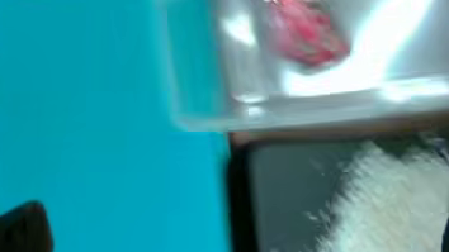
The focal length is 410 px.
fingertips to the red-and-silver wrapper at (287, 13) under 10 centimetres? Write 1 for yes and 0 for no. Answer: 0
